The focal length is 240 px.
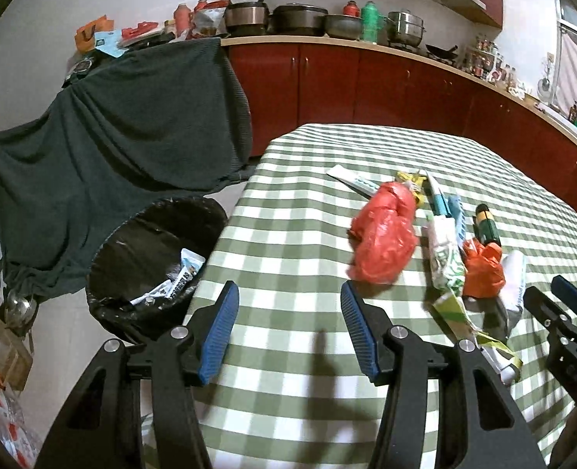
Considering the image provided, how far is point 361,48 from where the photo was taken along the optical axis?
97.2cm

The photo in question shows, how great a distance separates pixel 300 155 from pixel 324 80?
1.076 m

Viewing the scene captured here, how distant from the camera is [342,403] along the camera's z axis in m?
0.111

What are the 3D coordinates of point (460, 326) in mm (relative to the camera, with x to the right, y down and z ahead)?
(121, 67, 129)

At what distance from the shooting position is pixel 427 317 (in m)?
0.149

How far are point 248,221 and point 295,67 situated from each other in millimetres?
1163

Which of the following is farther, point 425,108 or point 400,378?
point 425,108

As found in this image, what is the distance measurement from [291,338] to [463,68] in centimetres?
261.3

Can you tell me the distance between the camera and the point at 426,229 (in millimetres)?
212

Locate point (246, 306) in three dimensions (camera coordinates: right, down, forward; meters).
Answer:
(-0.029, 0.049, 0.158)

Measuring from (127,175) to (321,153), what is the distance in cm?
126.6

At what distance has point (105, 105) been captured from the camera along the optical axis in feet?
2.764

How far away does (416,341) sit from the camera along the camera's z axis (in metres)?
0.069

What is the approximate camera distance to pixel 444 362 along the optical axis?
61 mm

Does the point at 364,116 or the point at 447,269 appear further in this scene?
the point at 364,116

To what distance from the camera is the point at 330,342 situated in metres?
0.138

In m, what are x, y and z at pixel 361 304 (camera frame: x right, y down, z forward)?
(0.031, 0.030, 0.098)

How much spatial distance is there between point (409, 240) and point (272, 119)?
1235mm

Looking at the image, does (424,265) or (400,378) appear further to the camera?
(424,265)

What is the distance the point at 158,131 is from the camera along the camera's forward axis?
3.426 feet

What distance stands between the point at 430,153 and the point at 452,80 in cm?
150.1

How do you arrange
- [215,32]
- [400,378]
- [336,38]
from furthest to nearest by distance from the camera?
[336,38] > [215,32] > [400,378]

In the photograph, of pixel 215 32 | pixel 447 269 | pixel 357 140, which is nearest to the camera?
pixel 447 269
